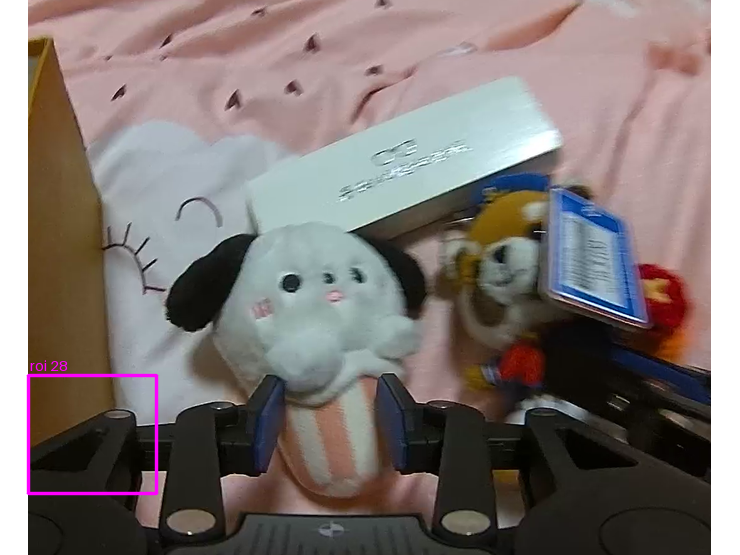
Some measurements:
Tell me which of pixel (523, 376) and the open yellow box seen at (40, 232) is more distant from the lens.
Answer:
pixel (523, 376)
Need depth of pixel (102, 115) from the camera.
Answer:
23.6 cm
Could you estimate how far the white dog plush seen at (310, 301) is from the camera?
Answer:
17.3 cm
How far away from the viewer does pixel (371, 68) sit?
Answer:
31.3 cm
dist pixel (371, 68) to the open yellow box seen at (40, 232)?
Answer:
25.6 cm
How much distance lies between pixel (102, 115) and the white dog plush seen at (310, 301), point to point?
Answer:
18.5 cm
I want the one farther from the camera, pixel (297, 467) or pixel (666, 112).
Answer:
pixel (666, 112)
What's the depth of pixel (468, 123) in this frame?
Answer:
22.6 cm
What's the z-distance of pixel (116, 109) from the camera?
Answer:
23.9 cm
